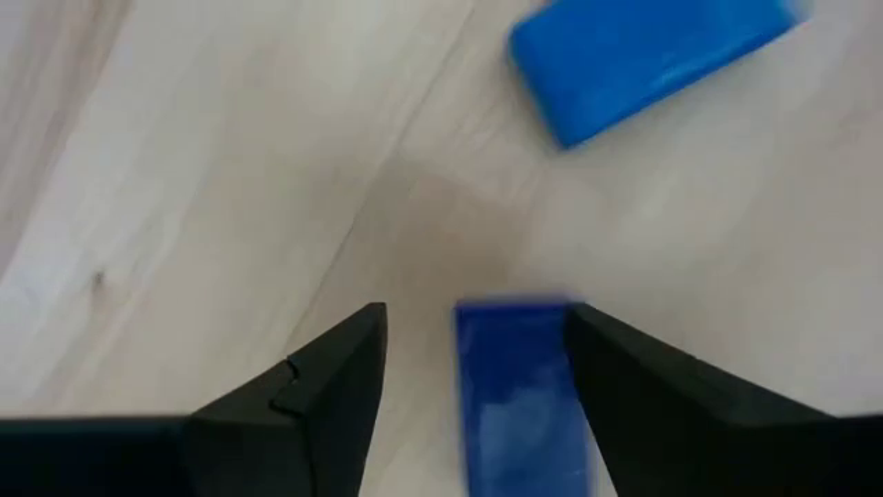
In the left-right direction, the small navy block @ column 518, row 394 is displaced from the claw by 1.0 cm right.
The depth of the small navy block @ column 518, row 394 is 11.5 cm.
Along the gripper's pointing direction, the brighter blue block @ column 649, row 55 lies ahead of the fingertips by 2.3 cm.
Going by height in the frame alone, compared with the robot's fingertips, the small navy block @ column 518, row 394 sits lower.
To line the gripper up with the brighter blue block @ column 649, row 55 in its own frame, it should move 4.1 cm right and 6.1 cm up.
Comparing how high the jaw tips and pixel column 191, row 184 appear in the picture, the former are lower.
